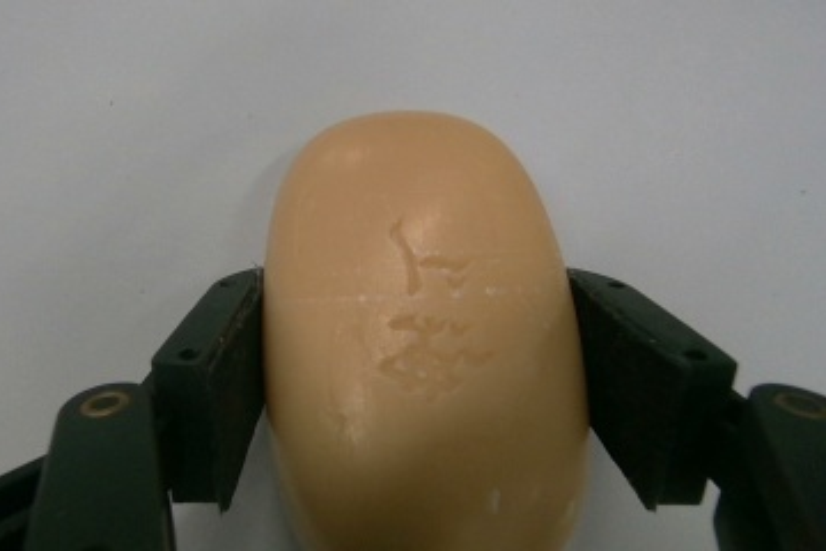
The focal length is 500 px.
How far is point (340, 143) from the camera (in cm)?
9.2
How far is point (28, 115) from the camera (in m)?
0.127
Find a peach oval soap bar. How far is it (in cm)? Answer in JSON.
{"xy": [425, 384], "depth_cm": 7.3}
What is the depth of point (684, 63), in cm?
13.2
